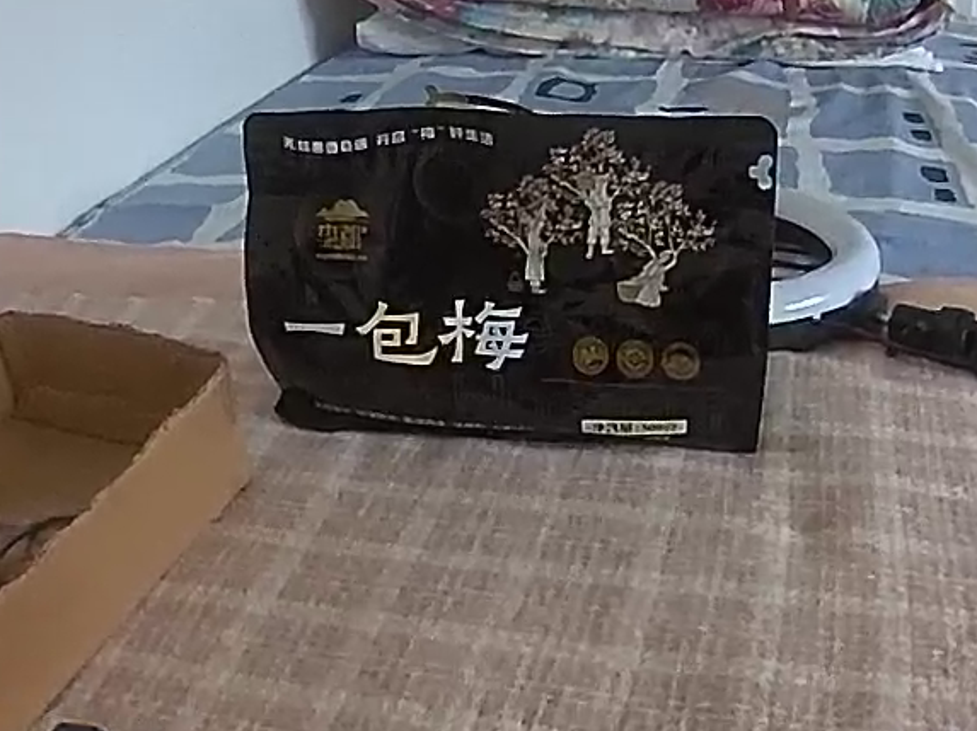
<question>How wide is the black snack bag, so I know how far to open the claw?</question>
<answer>Around 14.4 cm.</answer>
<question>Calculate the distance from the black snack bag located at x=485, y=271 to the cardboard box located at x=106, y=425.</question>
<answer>Around 20.2 cm.</answer>
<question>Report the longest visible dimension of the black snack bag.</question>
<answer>Around 23.2 cm.</answer>
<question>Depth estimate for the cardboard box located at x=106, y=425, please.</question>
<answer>Around 48.1 cm.</answer>
